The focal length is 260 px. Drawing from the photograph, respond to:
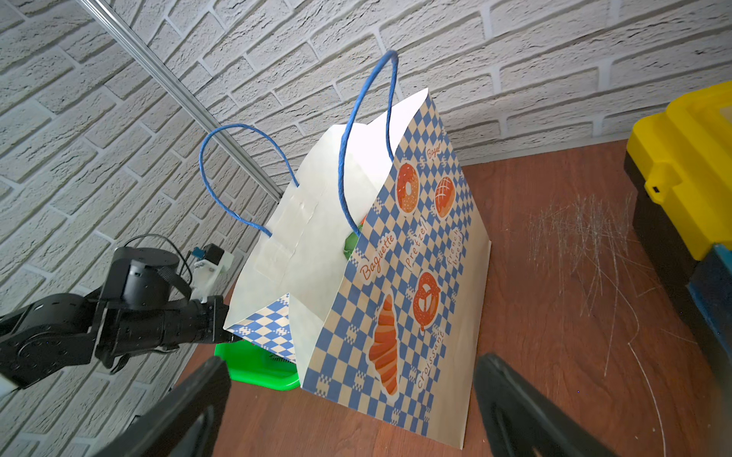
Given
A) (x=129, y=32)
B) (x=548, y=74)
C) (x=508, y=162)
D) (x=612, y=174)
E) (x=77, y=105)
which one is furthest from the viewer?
(x=129, y=32)

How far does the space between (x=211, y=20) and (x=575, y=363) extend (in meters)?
0.841

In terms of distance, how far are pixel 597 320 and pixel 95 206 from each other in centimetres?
97.8

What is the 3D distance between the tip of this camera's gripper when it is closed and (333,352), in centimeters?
7.9

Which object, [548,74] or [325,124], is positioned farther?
[325,124]

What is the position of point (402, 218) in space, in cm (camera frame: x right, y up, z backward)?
(4.4, 0.5, -24.0)

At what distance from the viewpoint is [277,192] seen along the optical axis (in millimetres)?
1008

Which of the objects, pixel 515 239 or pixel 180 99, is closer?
pixel 515 239

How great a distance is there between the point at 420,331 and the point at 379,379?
6.7cm

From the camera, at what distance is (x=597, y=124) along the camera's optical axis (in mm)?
450

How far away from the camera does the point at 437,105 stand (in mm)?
531

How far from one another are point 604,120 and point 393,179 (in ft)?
1.540

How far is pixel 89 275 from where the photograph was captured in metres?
0.606

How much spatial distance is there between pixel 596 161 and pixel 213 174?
0.945m

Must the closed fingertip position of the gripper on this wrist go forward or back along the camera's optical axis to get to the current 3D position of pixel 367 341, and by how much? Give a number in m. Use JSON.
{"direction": "forward", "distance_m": 0.099}

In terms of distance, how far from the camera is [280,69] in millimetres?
595

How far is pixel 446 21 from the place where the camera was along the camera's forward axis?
1.371 ft

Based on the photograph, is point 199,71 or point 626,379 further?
point 199,71

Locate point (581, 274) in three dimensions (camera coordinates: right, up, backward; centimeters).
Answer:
(30.2, -6.2, -34.2)

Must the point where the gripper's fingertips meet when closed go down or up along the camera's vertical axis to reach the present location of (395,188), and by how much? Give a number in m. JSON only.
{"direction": "up", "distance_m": 0.081}

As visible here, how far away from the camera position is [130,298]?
13.59 inches

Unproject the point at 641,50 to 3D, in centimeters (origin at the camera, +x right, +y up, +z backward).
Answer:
(40.7, 23.0, -36.4)

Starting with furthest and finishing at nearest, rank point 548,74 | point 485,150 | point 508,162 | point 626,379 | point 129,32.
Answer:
point 129,32 → point 485,150 → point 508,162 → point 548,74 → point 626,379

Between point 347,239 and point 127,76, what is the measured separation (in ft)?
2.489

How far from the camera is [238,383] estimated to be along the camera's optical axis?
55.8 cm

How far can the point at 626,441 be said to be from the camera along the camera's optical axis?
24.7 centimetres

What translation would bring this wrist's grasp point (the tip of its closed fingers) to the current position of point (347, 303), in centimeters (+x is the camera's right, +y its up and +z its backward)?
(-0.6, -0.1, -8.5)
